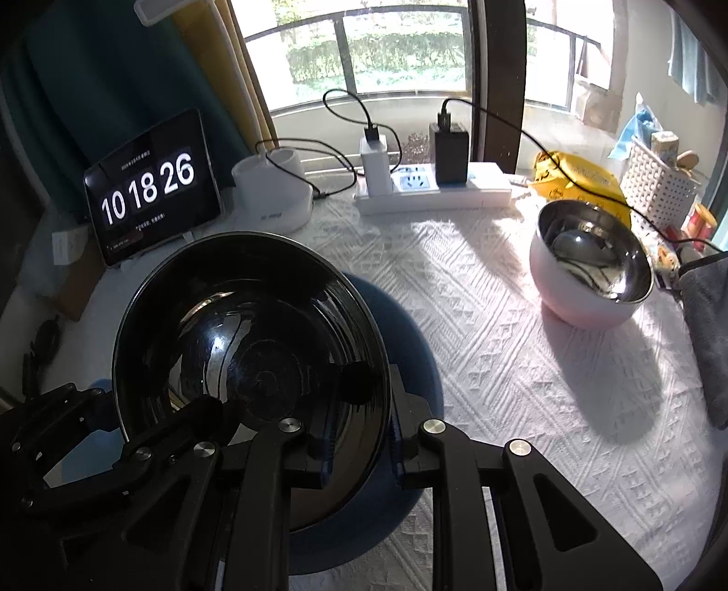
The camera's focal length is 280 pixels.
### Give me the depth of pixel (418, 249).
about 11 inches

### Can you measure pixel (486, 315) to the black bowl @ (253, 365)?
about 7 inches

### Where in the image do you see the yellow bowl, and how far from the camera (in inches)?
no yellow bowl in this image

### Where in the image can you see a pink steel bowl?
(593, 278)

